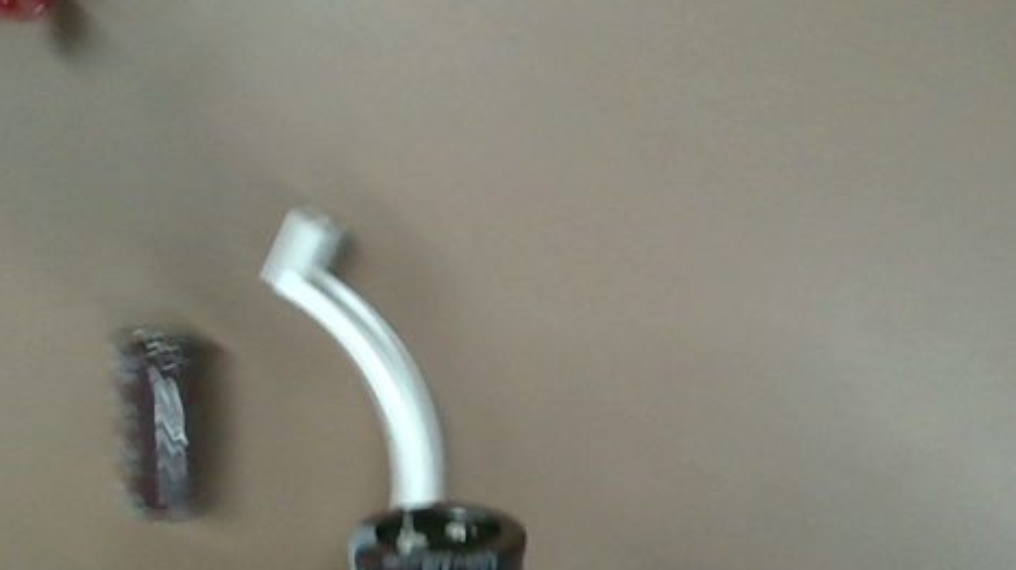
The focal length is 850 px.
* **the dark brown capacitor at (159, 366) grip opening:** 1 inch
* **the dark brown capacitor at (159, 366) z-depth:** 11 inches
